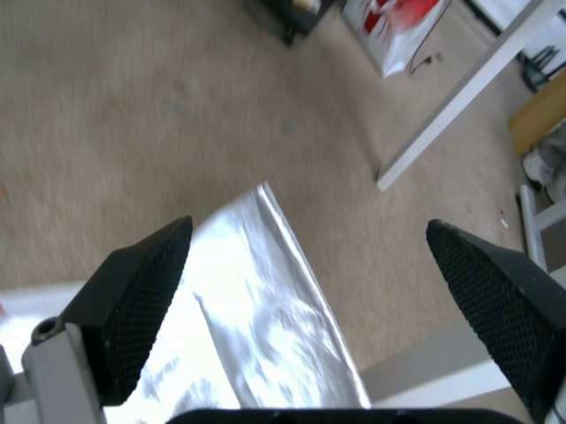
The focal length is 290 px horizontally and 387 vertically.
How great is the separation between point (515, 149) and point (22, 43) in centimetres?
193.9

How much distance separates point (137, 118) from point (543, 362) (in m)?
0.645

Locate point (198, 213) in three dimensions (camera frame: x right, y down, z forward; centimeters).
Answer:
(-16.3, 0.1, 54.7)

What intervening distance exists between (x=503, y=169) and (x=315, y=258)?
3.849 ft

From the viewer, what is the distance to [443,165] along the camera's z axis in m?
1.051

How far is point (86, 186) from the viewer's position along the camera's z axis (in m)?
0.476

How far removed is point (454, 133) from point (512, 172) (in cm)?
38.5

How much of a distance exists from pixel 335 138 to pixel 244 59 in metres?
0.309

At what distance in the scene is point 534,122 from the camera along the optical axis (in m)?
1.438

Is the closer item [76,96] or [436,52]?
[76,96]

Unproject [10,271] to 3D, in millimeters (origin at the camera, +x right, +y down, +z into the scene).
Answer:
(-375, 60, 387)

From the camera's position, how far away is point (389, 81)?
1.129 meters

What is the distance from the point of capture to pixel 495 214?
108.4 centimetres

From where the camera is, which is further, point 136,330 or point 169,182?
point 169,182

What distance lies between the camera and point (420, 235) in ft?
2.697

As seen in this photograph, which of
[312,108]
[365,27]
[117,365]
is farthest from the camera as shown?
[365,27]

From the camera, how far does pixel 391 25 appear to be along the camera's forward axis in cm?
103.6

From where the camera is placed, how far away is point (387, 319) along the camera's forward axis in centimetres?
63.9

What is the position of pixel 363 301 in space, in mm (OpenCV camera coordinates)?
(176, 148, 630)

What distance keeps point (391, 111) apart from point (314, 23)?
0.368 m

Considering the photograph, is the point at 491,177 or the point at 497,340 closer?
the point at 497,340

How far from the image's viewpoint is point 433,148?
1.065m

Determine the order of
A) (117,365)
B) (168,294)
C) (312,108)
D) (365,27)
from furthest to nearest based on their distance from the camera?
(365,27)
(312,108)
(168,294)
(117,365)
